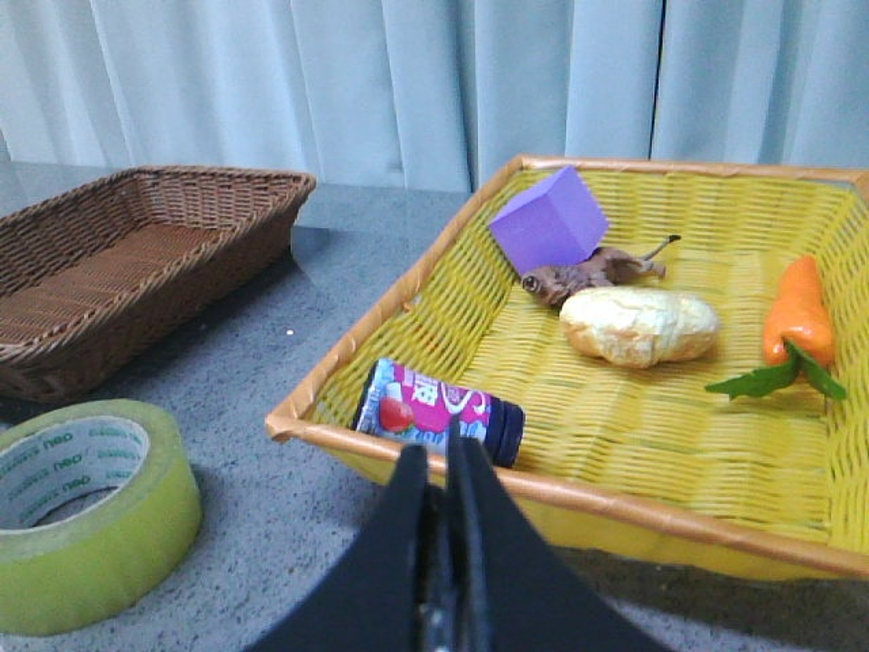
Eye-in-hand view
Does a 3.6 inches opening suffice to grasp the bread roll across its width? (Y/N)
Y.
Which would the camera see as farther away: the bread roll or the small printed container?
The bread roll.
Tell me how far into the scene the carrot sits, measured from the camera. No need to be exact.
Approx. 16 inches.
